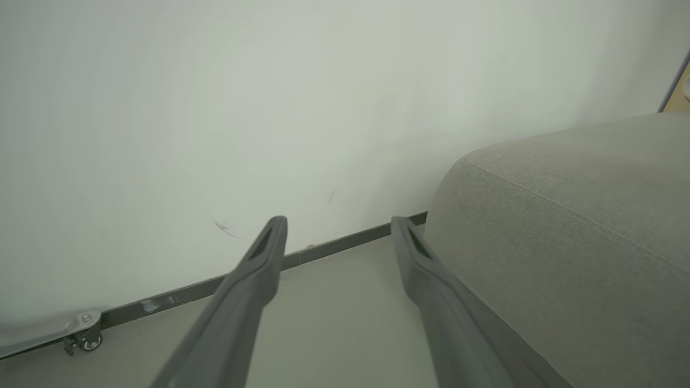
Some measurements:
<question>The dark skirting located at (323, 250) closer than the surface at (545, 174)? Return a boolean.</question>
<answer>False</answer>
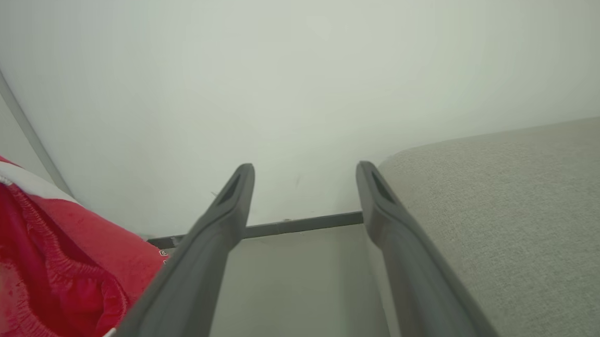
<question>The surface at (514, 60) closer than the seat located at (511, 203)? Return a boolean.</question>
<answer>False</answer>
